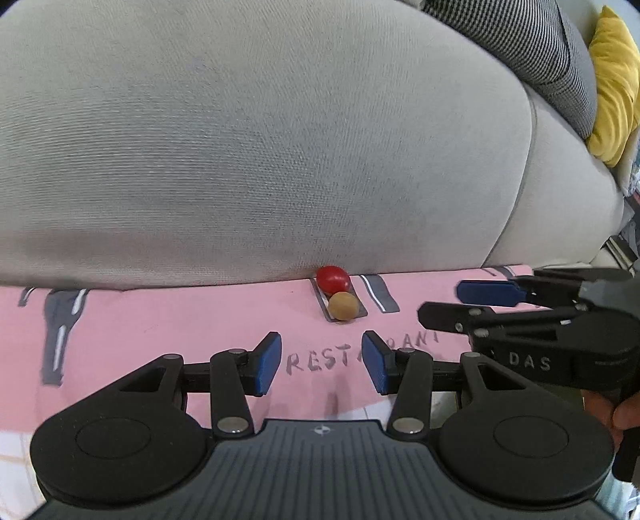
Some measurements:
1. 5 centimetres wide hole, the small brown round fruit @ x=343, y=306 pass or not
(yes/no)
Yes
2. Which is at a greater distance from the camera, the small red fruit @ x=333, y=279 or the pink cloth @ x=160, y=316?
The small red fruit
3. how far between the small brown round fruit @ x=343, y=306 and the small red fruit @ x=333, y=279
Roughly is fine. Say it as you would aloud.
Three centimetres
